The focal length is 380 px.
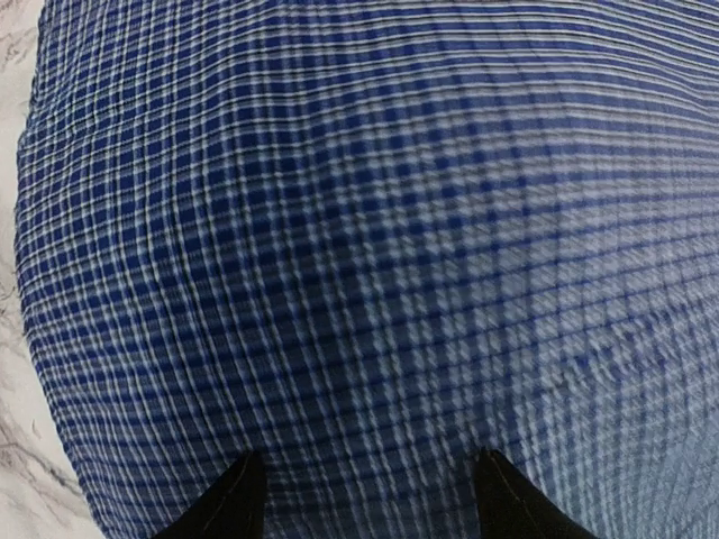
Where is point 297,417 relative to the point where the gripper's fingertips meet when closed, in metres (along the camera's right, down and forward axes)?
(-0.020, -0.016, 0.003)

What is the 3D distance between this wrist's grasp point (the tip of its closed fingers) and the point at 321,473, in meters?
0.014

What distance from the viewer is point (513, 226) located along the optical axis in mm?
95

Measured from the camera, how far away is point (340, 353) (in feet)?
0.313

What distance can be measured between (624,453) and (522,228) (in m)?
0.085

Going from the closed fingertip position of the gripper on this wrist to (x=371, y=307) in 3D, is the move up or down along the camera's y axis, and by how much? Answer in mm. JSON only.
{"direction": "up", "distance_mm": 46}

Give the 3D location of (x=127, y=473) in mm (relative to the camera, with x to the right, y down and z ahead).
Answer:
(-79, 65, 96)

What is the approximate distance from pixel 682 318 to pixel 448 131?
100 mm

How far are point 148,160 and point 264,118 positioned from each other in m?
0.037

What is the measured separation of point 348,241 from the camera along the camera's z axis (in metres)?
0.095

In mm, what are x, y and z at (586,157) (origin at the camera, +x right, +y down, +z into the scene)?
(66, -35, 96)

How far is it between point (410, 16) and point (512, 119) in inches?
1.68

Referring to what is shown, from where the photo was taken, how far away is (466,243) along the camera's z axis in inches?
3.75

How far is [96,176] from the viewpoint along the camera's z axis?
0.093m

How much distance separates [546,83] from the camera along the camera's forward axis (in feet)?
0.312

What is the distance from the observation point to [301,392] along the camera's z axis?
9.6cm

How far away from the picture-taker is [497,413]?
0.097m

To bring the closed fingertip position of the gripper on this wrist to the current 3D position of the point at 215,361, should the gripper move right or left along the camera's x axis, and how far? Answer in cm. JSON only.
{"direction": "left", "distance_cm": 4.2}

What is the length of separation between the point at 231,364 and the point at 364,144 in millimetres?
68

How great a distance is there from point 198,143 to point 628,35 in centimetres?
14.8

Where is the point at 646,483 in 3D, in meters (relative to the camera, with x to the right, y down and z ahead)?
(0.103, 0.076, 0.099)

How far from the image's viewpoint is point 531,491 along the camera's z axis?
6.7cm
